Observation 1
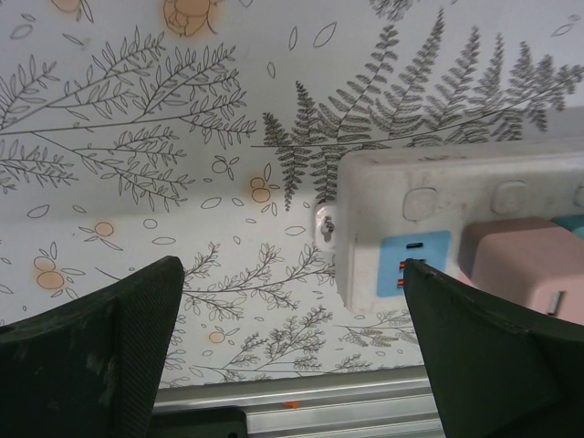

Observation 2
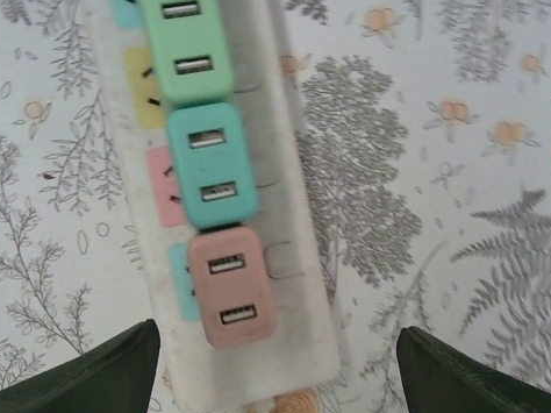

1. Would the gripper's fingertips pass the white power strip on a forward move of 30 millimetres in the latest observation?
Yes
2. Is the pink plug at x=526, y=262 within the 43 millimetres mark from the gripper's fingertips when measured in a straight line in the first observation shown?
No
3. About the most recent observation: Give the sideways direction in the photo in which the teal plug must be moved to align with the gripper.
right
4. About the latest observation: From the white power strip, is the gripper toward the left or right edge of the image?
right
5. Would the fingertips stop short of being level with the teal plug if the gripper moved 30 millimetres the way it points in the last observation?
Yes
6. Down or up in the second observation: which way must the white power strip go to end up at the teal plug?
up
